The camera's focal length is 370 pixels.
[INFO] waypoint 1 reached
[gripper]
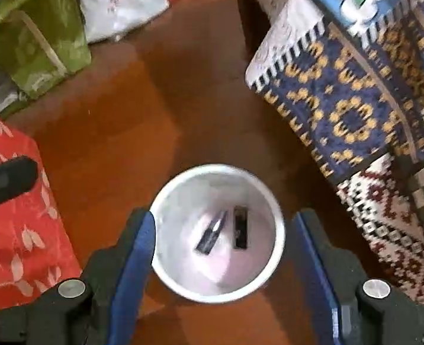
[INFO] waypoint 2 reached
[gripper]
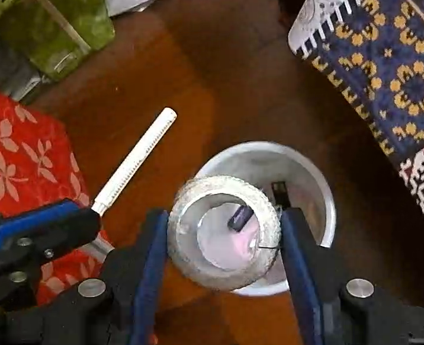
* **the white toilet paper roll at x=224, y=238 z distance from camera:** 4.6 inches.
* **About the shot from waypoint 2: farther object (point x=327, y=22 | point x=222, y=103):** Point x=222, y=103.
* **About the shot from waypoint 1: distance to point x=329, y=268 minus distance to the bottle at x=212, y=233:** -21.7 inches.
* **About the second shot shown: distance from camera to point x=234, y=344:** 23.3 inches.
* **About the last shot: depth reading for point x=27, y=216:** 6.5 inches.
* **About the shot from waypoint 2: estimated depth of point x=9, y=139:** 21.3 inches.
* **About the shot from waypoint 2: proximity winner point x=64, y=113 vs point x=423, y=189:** Point x=423, y=189.
